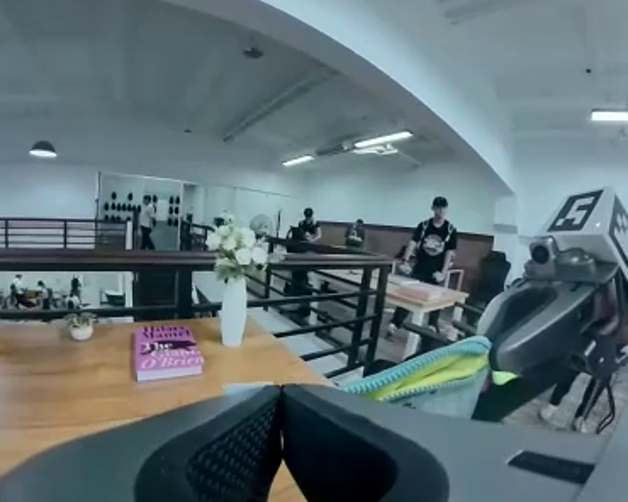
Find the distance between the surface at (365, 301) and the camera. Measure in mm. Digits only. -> 1832
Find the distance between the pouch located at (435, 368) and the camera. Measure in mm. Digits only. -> 170
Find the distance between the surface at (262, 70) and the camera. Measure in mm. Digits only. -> 3196
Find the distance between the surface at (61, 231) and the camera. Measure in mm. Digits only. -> 3867
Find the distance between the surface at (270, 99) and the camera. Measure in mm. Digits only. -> 4006
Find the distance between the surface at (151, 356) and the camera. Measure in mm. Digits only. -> 508
